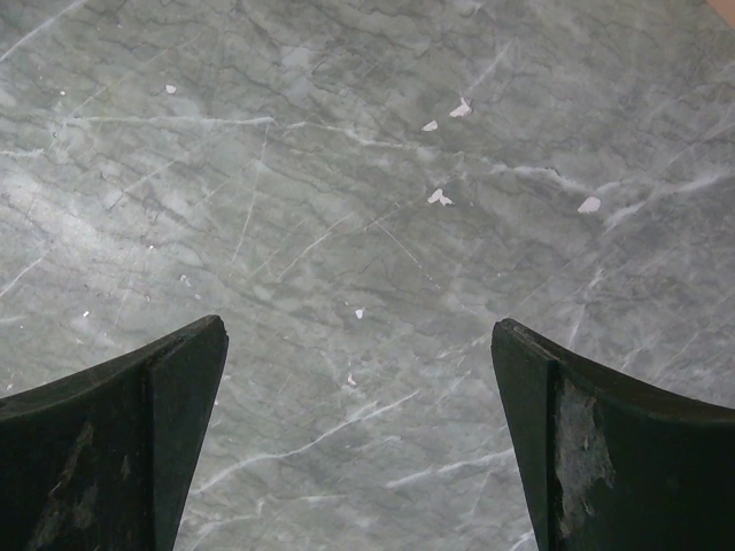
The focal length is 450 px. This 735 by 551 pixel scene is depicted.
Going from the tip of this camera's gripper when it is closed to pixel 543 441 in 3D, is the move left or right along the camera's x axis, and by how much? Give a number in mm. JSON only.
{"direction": "right", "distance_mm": 43}

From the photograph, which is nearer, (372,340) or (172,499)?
(172,499)

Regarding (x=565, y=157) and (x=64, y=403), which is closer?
(x=64, y=403)

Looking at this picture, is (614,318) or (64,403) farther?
(614,318)

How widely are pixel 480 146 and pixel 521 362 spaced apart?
4.74 inches

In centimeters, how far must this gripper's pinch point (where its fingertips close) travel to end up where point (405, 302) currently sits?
7.6

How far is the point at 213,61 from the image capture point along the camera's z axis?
0.652 feet

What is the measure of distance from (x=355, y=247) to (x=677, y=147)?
16.0 cm

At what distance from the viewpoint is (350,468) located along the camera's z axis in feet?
0.79

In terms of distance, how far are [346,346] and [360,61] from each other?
5.27 inches

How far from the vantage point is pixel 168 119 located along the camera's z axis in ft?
0.67

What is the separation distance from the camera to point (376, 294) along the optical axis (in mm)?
222

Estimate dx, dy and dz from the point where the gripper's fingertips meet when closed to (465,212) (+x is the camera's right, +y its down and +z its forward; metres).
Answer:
(0.046, -0.045, 0.066)

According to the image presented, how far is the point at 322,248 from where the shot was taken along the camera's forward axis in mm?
217

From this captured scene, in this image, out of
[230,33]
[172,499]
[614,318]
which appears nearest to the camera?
[172,499]

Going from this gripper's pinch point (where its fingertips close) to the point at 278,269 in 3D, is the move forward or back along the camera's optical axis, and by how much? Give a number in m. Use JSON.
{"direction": "forward", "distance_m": 0.068}

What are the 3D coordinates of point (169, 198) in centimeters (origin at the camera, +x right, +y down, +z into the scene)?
(-9.6, -3.5, 21.0)

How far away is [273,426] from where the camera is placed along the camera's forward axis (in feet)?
0.77

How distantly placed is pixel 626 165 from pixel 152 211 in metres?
0.23

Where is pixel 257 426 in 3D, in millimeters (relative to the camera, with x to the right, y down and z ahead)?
(-61, 80, 234)

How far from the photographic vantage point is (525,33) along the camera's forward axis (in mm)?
200

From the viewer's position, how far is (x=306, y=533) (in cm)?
24.8

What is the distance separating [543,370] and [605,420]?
28 millimetres

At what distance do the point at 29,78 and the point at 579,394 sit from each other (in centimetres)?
24.8

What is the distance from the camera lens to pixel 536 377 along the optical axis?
112mm

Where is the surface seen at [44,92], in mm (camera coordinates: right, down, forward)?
(-148, -80, 199)

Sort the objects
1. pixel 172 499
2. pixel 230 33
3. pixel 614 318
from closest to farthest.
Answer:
1. pixel 172 499
2. pixel 230 33
3. pixel 614 318
